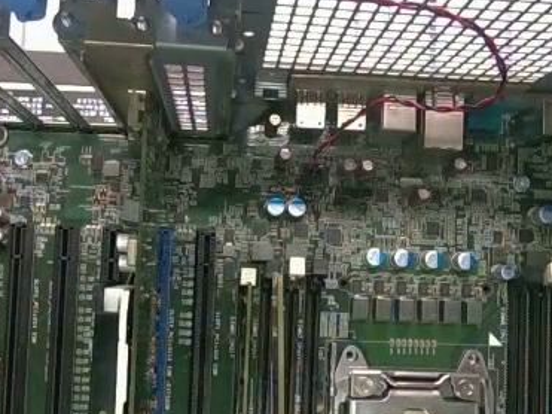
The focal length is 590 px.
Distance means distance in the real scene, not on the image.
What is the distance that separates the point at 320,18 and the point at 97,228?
13.7cm

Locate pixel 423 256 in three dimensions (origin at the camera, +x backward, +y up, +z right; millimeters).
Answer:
(-269, -23, 66)

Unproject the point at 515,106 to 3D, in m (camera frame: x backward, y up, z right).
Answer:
(-0.269, 0.044, 0.106)

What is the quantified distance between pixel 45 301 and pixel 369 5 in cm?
18.1

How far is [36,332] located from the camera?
25.3cm

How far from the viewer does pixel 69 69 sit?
0.603ft

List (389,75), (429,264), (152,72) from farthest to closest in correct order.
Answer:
(429,264) → (389,75) → (152,72)

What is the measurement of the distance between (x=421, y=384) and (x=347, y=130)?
0.386 ft

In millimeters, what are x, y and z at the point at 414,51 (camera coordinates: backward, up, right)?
(-216, 55, 49)

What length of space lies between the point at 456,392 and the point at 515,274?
0.196 feet

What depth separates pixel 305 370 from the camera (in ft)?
0.85

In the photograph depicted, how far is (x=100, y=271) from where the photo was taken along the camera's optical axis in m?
0.26

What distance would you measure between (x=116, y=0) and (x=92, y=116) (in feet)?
0.30

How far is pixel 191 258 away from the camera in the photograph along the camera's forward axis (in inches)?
10.34

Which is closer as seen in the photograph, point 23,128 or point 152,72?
point 152,72

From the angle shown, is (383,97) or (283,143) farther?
(283,143)

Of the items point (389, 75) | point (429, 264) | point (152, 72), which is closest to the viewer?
point (152, 72)

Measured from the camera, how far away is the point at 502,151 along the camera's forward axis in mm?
283

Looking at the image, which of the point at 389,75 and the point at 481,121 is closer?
the point at 389,75

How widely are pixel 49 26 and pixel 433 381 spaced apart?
211 millimetres

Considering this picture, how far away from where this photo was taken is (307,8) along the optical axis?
18.3cm

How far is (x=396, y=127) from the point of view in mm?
250

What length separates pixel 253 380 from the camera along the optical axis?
258 millimetres
